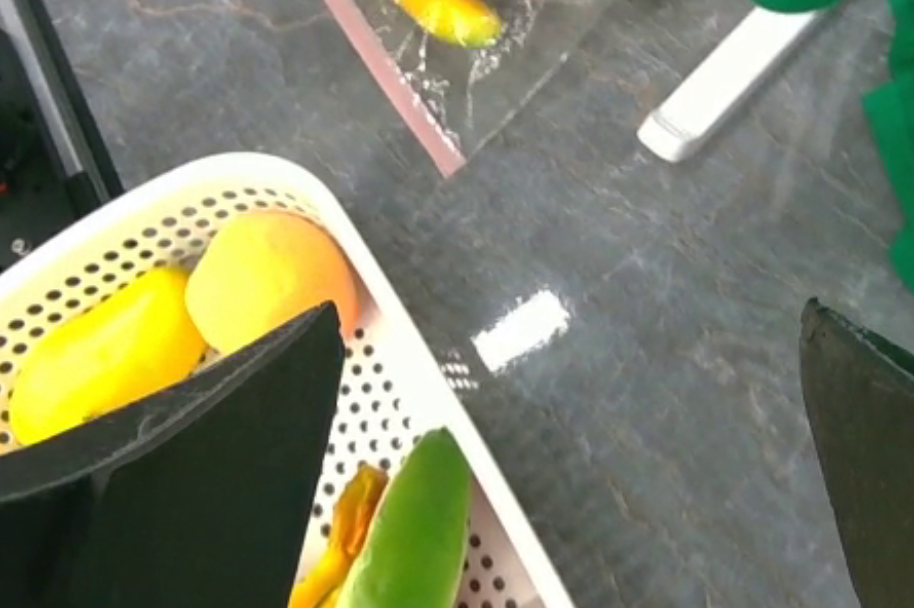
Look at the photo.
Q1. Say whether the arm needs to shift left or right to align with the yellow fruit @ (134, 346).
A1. left

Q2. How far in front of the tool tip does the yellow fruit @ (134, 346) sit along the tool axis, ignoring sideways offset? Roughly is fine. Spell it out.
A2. one hundred thirty-nine millimetres

